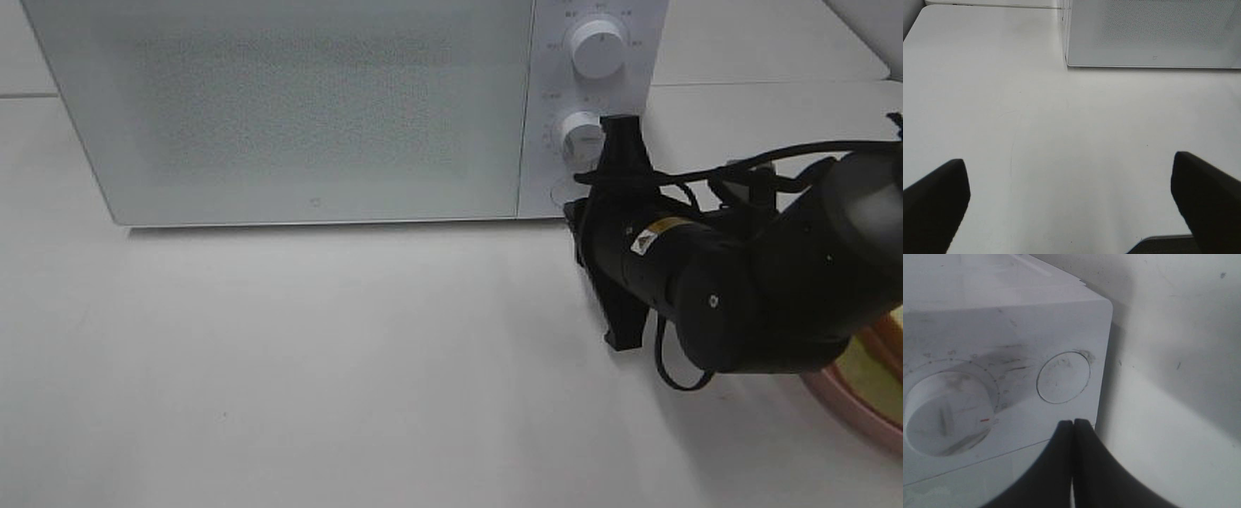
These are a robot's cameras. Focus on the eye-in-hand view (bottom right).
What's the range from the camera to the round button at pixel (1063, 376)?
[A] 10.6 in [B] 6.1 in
[B]
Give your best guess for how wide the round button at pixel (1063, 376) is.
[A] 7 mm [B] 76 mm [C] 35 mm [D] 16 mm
[C]
